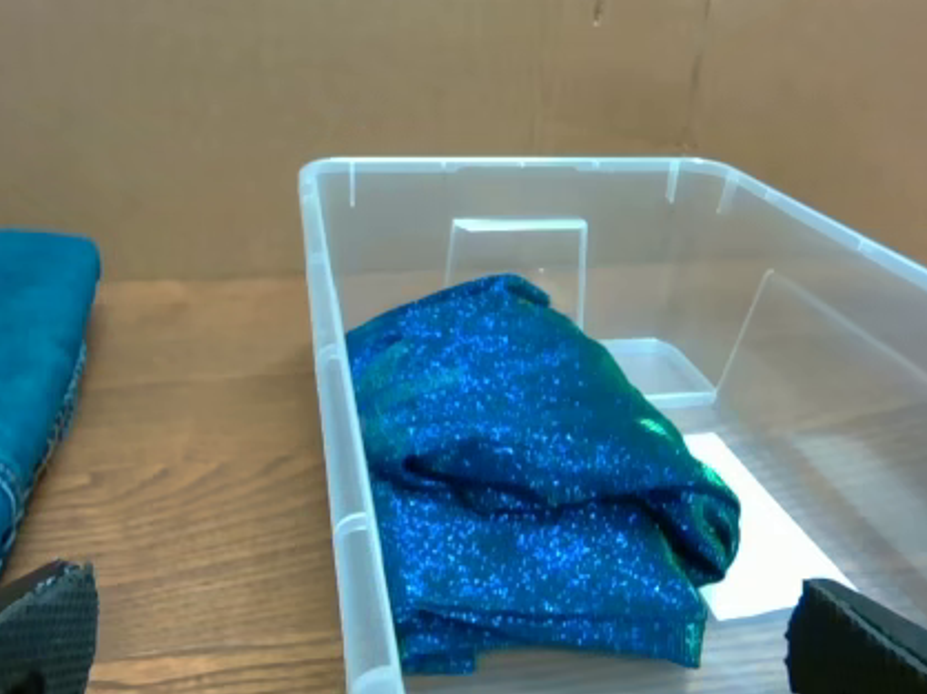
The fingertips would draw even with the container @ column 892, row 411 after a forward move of 226 mm.
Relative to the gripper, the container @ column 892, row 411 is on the right.
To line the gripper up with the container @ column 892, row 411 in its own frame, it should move 218 mm right and 106 mm down.
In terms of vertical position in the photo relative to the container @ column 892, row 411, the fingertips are further down.
